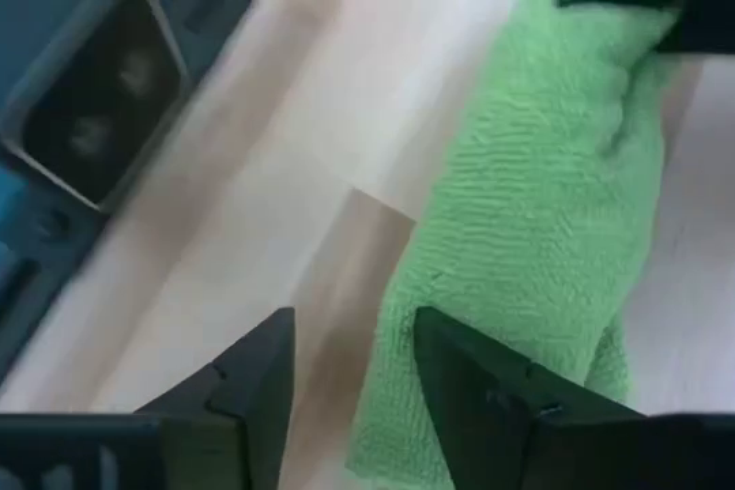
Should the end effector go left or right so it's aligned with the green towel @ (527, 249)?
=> It's right for the green towel @ (527, 249).
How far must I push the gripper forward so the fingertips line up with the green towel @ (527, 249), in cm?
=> About 0.7 cm along the axis.
